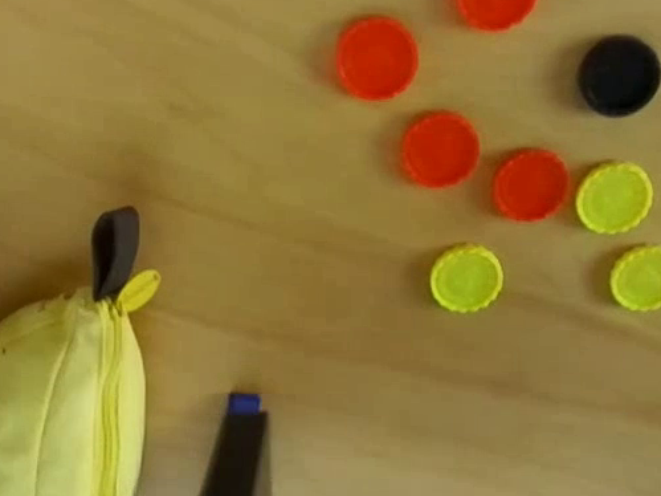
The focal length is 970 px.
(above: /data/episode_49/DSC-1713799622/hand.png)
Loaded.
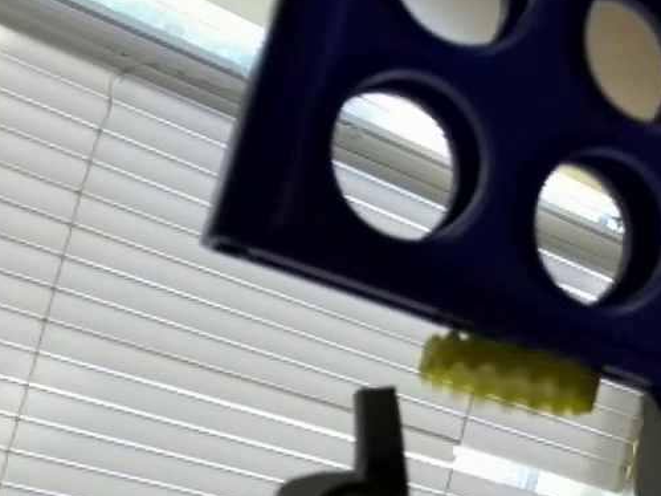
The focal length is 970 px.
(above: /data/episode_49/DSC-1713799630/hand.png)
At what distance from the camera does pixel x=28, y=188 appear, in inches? 24.7 inches
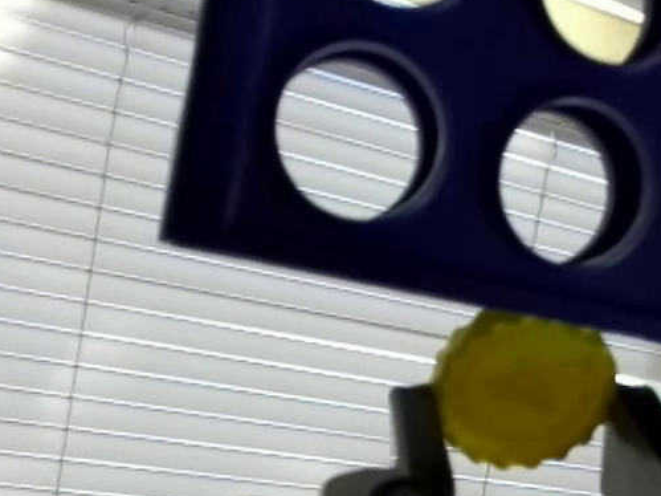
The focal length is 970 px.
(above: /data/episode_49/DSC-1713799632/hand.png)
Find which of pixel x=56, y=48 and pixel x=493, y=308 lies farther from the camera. pixel x=56, y=48
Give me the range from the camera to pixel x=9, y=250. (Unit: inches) 25.1 inches
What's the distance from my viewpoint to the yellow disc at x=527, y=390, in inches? 6.3 inches
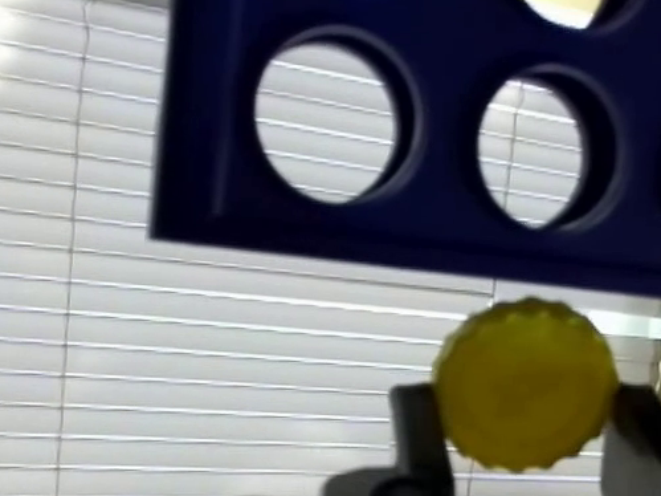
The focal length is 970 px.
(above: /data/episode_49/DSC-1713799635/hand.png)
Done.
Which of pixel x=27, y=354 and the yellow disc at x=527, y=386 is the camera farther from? pixel x=27, y=354
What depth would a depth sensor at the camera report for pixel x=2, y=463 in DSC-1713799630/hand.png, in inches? 24.0 inches
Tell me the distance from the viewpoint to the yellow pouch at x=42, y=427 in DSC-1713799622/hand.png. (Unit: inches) 16.3 inches
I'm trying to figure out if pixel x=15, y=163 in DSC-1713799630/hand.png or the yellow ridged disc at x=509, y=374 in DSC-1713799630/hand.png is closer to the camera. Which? the yellow ridged disc at x=509, y=374 in DSC-1713799630/hand.png
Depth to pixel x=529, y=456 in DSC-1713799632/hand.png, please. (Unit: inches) 6.3 inches
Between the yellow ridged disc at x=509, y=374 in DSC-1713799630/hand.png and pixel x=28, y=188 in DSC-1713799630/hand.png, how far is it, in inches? 20.7 inches
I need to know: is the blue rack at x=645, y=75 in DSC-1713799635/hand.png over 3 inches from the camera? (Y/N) Y
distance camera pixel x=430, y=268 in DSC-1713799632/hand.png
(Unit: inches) 5.8 inches
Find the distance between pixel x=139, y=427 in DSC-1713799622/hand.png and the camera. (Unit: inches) 17.7 inches
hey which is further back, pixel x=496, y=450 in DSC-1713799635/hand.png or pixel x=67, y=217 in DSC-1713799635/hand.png pixel x=67, y=217 in DSC-1713799635/hand.png
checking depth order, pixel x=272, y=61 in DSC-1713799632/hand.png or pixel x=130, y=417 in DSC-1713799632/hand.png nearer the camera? pixel x=272, y=61 in DSC-1713799632/hand.png
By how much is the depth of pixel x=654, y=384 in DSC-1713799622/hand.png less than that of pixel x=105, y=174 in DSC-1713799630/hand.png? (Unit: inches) 7.2 inches
